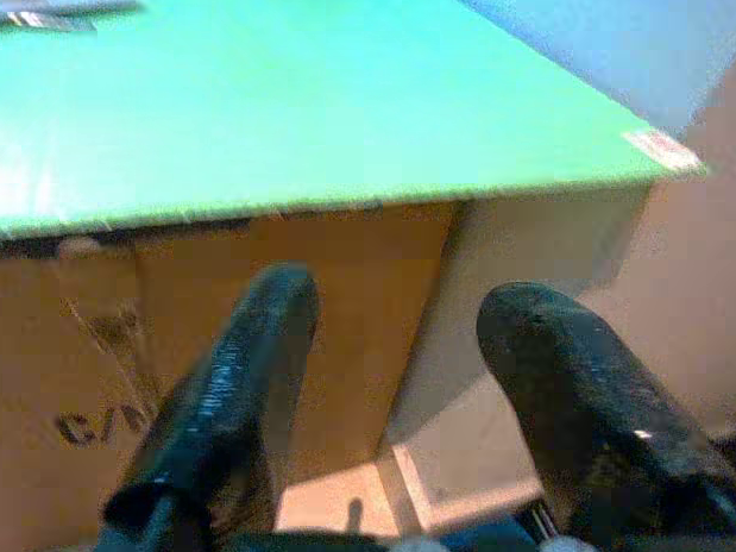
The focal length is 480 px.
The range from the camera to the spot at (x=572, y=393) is 7 cm.
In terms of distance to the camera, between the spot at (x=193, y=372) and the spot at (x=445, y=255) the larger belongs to the spot at (x=445, y=255).
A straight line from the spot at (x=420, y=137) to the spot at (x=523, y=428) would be 15 cm long.
